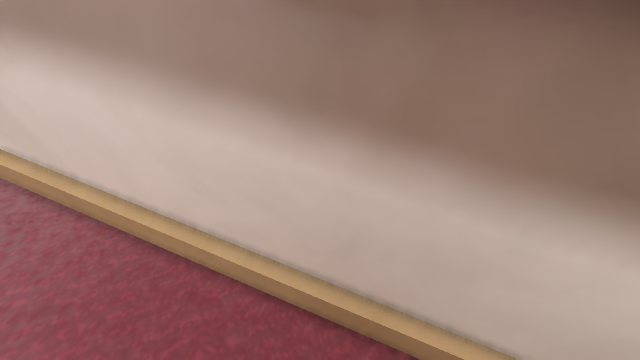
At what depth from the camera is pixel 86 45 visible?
40.6cm

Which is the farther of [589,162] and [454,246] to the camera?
[454,246]

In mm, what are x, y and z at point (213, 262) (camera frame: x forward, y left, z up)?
(719, 324, -251)

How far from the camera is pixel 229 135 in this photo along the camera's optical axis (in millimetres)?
427

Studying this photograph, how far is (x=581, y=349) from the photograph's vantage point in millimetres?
475

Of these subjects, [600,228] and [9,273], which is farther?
[9,273]

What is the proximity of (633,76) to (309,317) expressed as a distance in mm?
763

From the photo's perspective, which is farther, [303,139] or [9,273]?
[9,273]

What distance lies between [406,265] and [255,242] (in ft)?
1.29

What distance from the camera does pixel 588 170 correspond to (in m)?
0.27

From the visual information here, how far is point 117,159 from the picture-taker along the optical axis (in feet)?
2.04

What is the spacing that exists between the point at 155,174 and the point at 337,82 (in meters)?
0.55

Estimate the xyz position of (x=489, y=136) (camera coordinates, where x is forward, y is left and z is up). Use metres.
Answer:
(0.283, -0.203, 0.052)

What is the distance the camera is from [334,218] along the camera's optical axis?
47.5 centimetres

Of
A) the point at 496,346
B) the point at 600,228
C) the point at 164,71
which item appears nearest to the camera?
the point at 600,228

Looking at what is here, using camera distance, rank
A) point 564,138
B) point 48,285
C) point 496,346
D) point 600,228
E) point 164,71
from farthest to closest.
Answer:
point 48,285 > point 496,346 > point 164,71 > point 600,228 > point 564,138

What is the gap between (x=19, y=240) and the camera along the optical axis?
75.4cm

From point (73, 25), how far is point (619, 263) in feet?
2.97

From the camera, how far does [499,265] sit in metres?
0.41

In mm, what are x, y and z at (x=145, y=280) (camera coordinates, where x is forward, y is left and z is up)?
(715, 528, -304)

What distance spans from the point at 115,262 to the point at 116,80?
600 millimetres

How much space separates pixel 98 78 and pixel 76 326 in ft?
2.08

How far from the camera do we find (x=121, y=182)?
0.70 m
